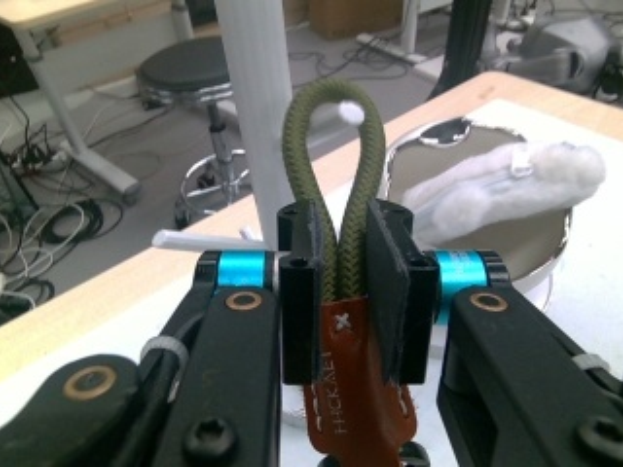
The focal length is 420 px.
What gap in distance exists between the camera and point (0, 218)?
4.307ft

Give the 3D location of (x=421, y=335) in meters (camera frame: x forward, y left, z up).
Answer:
(0.078, -0.020, -0.019)

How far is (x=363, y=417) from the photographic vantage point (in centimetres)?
8.6

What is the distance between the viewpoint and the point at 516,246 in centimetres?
25.3

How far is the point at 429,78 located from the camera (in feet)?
6.576

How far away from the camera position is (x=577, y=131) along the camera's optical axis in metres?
0.489

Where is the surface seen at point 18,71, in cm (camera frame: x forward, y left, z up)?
(207.1, 146.7, 81.4)

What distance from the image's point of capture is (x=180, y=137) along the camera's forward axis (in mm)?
1746

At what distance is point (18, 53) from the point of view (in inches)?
79.79

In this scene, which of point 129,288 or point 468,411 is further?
point 129,288

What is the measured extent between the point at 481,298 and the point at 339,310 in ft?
0.099

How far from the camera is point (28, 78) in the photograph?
2106mm

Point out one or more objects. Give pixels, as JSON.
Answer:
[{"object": "keychain", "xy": [337, 242]}]

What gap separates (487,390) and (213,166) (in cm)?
139.4

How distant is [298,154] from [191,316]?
54mm

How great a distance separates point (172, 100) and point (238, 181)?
0.366 meters

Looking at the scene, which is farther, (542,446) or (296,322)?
(296,322)

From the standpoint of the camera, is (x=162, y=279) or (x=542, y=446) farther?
(x=162, y=279)
